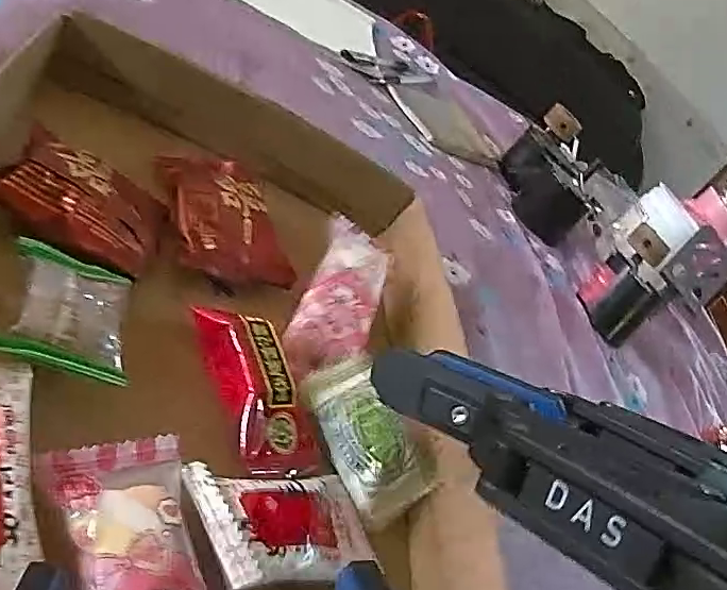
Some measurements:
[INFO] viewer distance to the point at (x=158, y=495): 15.5cm
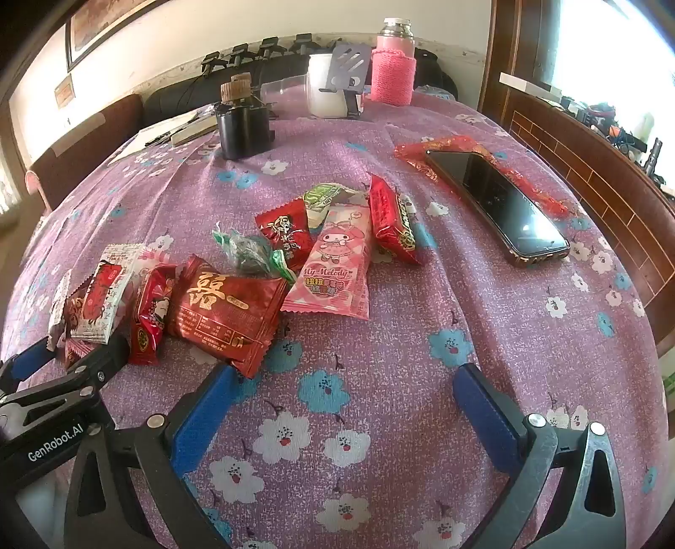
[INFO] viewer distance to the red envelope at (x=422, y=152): 23.3cm
